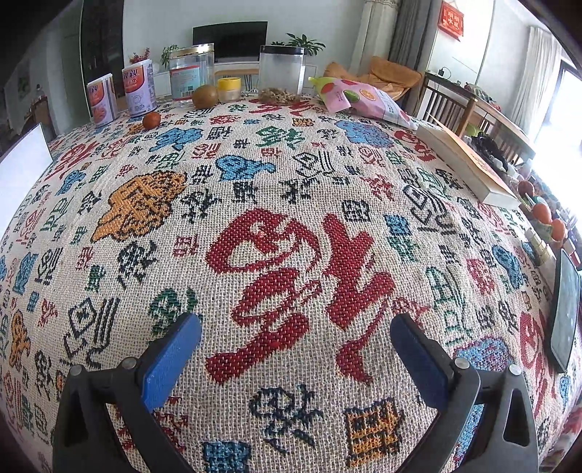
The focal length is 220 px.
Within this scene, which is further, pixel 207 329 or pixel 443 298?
pixel 443 298

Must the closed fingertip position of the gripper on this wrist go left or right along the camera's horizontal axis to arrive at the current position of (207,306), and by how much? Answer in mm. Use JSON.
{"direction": "left", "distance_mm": 49}

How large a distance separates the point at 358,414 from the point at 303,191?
158mm

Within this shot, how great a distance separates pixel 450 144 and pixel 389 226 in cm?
26.5

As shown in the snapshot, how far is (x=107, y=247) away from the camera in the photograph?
12.9 centimetres

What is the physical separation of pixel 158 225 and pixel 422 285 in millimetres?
198

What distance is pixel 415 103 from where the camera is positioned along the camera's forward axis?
5.286ft

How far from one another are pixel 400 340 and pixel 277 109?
0.368 metres

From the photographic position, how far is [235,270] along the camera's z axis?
0.131m

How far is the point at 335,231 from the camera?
6.30 inches

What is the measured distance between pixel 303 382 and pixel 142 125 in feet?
1.403

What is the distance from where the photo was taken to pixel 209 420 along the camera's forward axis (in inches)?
3.11

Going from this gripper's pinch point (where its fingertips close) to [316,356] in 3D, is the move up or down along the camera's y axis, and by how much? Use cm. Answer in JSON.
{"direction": "down", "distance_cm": 1.8}

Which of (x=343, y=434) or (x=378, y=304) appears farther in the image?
(x=378, y=304)

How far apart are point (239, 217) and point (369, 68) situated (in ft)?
8.028

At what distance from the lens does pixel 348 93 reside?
30.2cm

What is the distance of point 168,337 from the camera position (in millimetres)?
79

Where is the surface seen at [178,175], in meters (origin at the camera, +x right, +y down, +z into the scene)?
(-0.111, -0.072, 0.186)

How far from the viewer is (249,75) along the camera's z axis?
72.35 inches

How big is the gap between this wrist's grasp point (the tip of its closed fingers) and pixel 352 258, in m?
0.052

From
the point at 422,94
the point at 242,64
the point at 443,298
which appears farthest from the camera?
the point at 242,64

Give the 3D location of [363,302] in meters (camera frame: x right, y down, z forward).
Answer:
(0.042, 0.031, 0.128)

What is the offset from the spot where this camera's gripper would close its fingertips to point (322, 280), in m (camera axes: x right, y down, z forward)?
(0.016, -0.018, 0.006)

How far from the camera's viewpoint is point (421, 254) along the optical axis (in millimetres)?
155

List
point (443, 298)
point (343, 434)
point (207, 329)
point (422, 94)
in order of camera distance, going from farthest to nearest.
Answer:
point (422, 94) → point (443, 298) → point (207, 329) → point (343, 434)

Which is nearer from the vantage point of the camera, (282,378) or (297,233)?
(282,378)

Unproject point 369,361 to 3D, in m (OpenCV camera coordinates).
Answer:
(0.041, 0.060, 0.106)
